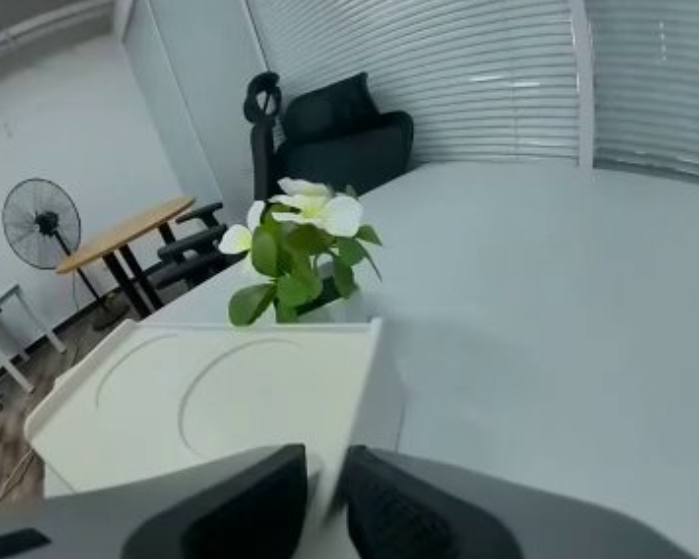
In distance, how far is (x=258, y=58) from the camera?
41.98 inches

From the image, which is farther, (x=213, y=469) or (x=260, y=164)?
(x=260, y=164)

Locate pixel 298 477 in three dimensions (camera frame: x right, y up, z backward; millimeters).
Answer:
(-17, -69, -90)

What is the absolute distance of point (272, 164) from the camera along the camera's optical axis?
3.125 ft

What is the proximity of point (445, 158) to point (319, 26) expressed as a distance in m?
0.606

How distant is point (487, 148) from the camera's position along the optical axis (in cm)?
71.0

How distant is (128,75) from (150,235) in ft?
5.378

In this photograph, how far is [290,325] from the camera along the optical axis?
0.176m

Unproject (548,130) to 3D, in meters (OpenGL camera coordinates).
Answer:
(0.455, 0.342, -0.586)

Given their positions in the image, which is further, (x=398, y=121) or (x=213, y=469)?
(x=398, y=121)

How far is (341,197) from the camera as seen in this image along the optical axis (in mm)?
181

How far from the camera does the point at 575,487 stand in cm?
12.1

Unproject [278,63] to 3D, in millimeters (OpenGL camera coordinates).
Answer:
(-266, 864, -1031)

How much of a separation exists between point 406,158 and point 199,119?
5.438ft

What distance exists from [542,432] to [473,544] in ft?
0.485

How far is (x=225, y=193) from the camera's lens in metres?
2.018

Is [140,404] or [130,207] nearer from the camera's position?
[140,404]

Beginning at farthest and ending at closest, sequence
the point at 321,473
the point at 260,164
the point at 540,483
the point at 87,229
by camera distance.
the point at 87,229 → the point at 260,164 → the point at 540,483 → the point at 321,473

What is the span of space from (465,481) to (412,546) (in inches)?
0.95

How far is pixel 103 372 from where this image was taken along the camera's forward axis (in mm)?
183

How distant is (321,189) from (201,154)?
7.361 feet

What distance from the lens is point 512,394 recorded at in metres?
0.185

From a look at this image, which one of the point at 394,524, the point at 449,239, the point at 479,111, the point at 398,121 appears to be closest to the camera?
the point at 394,524
